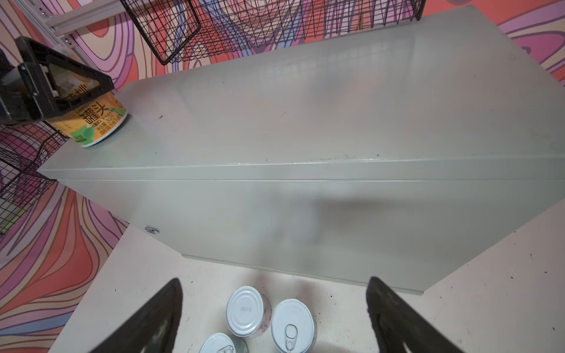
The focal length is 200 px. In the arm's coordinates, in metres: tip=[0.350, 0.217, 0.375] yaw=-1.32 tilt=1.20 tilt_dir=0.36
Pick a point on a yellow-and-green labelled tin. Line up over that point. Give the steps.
Yellow-and-green labelled tin: pixel (98, 122)
Going straight down, the gripper lands at: (322, 341)
Offset right in the picture: about -0.224 m
Offset up in the picture: about 0.194 m
Picture right, in the arm's axes = (cos(yaw), sin(yaw)) = (cos(-1.32), sin(-1.32)) = (0.248, -0.969)
Picture up, in the arm's axes = (-sin(yaw), cos(yaw)) = (0.969, 0.248)
Move = offset right * picture right + offset up * picture up = -0.224 * (0.248, -0.969) + 0.194 * (0.969, 0.248) = (0.132, 0.265) m
Target = tip + move = (0.350, 0.217) + (0.132, 0.265) = (0.482, 0.482) m
Distance to move = sqrt(0.132^2 + 0.265^2) = 0.296 m
Lined up to begin with (within 0.02 m)? 0.296 >= 0.02, so no
